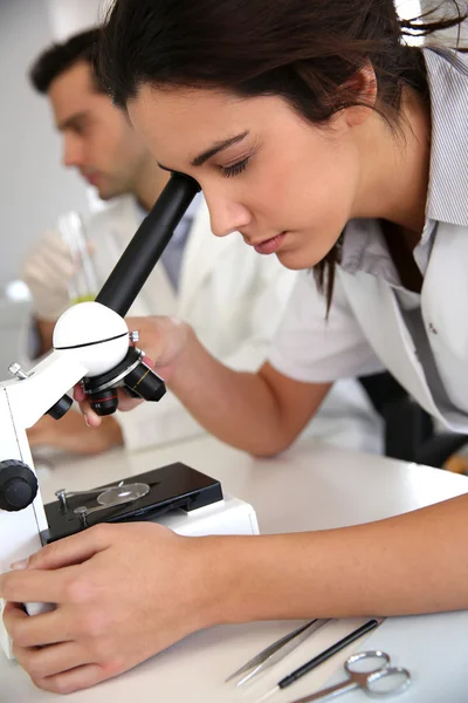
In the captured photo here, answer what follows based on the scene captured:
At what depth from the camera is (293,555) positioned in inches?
27.3

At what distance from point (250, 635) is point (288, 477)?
43 cm

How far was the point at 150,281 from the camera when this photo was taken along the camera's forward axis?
1747 mm

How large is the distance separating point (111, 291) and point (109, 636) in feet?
1.22

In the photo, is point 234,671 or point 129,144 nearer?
point 234,671

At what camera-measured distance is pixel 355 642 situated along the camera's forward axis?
67 centimetres

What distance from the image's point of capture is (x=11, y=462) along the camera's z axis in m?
0.71

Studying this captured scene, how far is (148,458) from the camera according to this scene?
1.35m

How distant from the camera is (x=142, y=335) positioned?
1.05 meters

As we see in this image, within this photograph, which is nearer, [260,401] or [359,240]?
[359,240]

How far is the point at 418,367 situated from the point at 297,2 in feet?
1.78

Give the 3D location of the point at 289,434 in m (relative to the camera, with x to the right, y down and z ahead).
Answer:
(0.10, 0.15, 1.25)

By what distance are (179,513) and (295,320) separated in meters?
0.54

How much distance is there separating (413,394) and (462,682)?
619 millimetres

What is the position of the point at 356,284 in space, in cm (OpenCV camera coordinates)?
(20, -11, 113)

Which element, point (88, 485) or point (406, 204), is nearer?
point (406, 204)

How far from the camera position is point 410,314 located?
1089 millimetres

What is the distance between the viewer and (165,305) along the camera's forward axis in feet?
5.70

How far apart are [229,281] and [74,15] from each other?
1.85 metres

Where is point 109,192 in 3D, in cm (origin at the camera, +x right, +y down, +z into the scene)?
(-35, -45, 200)

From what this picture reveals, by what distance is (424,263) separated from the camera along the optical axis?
93 cm

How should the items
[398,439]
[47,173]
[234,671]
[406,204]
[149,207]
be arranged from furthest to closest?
[47,173]
[149,207]
[398,439]
[406,204]
[234,671]

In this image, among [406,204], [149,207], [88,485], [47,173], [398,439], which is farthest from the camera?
[47,173]
